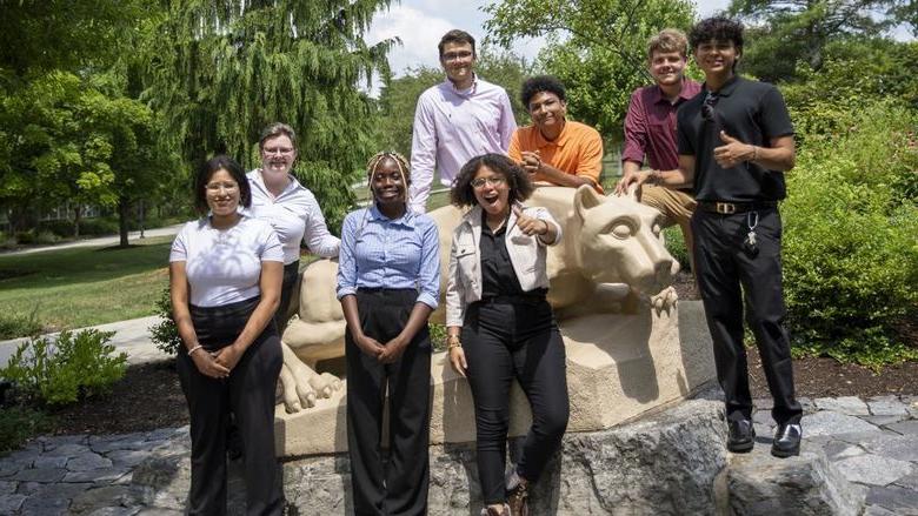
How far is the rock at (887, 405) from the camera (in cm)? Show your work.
Edge pixels: (867, 405), (906, 405)
Real span ≈ 31.2 cm
Apparent span = 906 − 867 = 39 px
Focal length ≈ 790 px
Distance = focal length × real span ÷ apparent span = 790 × 31.2 ÷ 39 = 632.0 cm
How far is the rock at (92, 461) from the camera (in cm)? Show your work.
Edge pixels: (66, 466), (111, 460)
Real span ≈ 35.9 cm
Apparent span = √((111 − 66)² + (466 − 460)²) = 45 px
Distance = focal length × real span ÷ apparent span = 790 × 35.9 ÷ 45 = 630.2 cm
